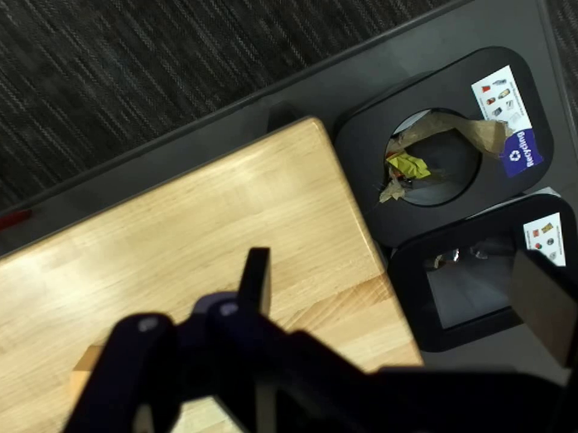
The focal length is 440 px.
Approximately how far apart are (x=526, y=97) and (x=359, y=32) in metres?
0.712

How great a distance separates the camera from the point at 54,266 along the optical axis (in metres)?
0.416

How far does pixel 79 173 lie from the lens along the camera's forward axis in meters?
1.547

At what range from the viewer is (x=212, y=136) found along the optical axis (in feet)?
4.936

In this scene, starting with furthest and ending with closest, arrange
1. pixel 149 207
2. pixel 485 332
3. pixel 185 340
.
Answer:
1. pixel 485 332
2. pixel 149 207
3. pixel 185 340

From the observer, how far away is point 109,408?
0.083 metres

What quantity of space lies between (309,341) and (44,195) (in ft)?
5.533

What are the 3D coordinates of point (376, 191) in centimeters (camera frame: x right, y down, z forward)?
(18.4, -5.3, 92.2)

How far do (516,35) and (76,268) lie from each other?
1.487 m

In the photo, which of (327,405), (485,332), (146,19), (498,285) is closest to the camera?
(327,405)

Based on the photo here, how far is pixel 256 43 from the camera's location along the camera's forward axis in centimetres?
143.2

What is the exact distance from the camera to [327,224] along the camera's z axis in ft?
1.344

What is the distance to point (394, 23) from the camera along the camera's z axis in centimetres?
142.7

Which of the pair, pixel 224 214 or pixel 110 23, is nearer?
pixel 224 214

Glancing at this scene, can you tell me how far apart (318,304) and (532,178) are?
2.338ft

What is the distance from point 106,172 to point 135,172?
0.090m

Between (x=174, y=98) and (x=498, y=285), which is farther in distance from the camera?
(x=174, y=98)

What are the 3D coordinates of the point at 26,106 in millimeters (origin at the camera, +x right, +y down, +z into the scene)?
(-849, -356, 1480)

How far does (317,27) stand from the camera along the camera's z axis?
1421mm

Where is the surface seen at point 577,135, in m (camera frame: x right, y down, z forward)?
(1.031, -0.292, 1.527)

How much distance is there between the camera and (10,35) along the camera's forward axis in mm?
1414

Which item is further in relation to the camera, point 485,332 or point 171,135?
point 171,135

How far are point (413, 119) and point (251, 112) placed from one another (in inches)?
27.62
